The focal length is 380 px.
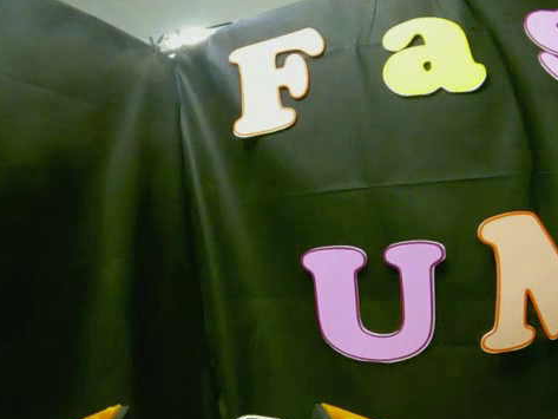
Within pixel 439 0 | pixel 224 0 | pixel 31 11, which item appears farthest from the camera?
pixel 224 0

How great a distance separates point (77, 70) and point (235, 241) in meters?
0.596

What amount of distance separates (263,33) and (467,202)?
725 mm

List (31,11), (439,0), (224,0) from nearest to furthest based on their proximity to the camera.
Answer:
(31,11) < (439,0) < (224,0)

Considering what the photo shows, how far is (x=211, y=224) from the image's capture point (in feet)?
3.161

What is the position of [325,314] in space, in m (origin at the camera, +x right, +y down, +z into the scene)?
(0.109, 0.265, 0.814)

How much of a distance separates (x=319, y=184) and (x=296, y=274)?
0.238 m

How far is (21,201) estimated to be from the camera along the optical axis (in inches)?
19.52

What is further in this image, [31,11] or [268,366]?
[268,366]

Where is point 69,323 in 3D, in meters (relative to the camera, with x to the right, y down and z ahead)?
(-0.347, 0.215, 0.530)

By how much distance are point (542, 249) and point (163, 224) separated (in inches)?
32.80

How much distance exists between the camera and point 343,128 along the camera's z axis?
83.1 cm

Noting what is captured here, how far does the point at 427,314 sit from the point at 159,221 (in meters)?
0.639

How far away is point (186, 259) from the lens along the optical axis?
3.018 feet

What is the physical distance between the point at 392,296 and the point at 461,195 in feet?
0.904

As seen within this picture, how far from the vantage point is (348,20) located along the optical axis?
844 millimetres

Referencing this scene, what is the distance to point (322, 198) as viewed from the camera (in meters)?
0.841

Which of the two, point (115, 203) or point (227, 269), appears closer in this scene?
point (115, 203)

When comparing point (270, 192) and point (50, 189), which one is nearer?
point (50, 189)

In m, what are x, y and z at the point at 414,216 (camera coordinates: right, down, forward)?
(0.279, 0.012, 0.737)

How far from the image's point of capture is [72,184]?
1.988ft

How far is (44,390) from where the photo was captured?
443 mm

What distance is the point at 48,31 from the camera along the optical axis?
1.916 feet
